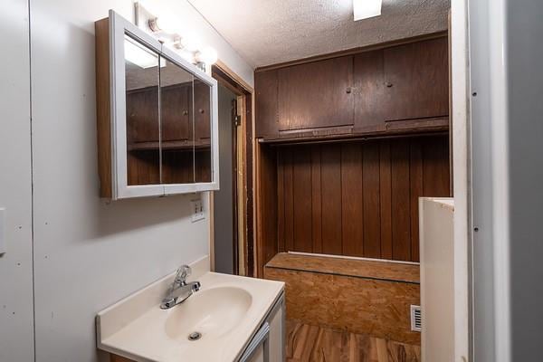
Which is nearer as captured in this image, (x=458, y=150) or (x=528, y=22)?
(x=528, y=22)

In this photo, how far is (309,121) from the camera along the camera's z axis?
195cm

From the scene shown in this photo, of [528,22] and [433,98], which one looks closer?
[528,22]

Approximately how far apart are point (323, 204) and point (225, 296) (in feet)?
4.42

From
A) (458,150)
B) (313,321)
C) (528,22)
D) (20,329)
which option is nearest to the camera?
(528,22)

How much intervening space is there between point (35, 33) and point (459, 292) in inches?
45.6

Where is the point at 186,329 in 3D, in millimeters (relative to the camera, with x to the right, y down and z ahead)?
(-371, 652, 1089)

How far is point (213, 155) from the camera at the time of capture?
4.49ft

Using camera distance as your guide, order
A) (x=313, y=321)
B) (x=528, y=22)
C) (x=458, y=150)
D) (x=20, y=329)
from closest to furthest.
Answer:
(x=528, y=22), (x=458, y=150), (x=20, y=329), (x=313, y=321)

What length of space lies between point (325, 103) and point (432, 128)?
751 millimetres

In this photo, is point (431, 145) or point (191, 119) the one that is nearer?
point (191, 119)

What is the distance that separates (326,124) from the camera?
1.90 meters

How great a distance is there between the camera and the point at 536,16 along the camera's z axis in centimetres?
26

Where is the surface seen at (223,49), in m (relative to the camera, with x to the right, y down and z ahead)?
(-0.32, -0.86, 1.62)

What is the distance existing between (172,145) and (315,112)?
1.20m

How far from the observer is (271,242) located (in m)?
2.29

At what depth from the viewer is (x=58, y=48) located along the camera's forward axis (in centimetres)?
75

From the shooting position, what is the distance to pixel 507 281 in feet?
0.90

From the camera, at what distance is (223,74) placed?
1.65 metres

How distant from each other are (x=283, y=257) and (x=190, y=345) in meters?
1.56

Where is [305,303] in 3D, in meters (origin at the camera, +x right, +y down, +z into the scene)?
(0.27, 0.98, 1.99)

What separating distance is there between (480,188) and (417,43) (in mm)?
1820

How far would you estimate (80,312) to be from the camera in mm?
794
